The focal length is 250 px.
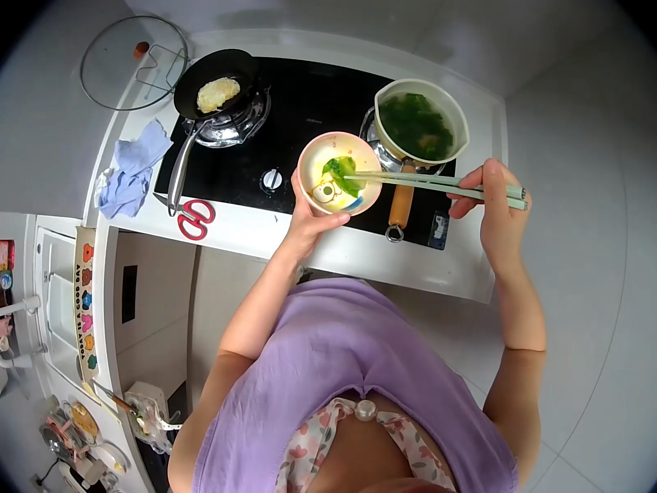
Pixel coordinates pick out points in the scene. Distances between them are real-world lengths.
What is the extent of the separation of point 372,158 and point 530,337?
0.339m

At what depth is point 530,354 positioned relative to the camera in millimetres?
245

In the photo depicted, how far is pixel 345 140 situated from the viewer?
0.333 meters

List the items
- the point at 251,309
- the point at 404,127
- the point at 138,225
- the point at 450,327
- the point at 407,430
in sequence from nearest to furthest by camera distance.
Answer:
1. the point at 407,430
2. the point at 251,309
3. the point at 404,127
4. the point at 138,225
5. the point at 450,327

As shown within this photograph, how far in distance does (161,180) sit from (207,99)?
0.224 meters

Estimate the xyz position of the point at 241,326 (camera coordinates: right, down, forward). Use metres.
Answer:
(-0.133, 0.121, 0.355)

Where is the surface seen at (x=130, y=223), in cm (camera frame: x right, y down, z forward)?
(-51.1, -7.1, 50.4)

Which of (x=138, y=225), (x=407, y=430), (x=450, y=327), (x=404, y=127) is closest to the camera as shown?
(x=407, y=430)

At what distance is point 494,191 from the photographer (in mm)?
181

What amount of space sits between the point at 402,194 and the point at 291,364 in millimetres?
299

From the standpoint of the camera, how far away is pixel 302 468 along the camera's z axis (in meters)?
0.131

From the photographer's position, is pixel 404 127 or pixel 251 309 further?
pixel 404 127

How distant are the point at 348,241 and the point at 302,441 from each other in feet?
1.406

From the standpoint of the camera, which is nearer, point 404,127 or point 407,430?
point 407,430

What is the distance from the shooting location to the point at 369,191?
1.151ft

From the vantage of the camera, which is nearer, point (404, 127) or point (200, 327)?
point (404, 127)

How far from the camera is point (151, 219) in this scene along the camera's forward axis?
0.509 metres

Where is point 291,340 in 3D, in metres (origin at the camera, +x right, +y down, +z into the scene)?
(-0.045, 0.112, 0.287)

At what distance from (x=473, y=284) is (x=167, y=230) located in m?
0.759

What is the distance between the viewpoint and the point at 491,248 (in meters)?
0.214

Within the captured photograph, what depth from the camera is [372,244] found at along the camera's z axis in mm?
548

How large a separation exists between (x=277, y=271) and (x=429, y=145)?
1.251ft

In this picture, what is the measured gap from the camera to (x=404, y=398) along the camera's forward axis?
201 mm
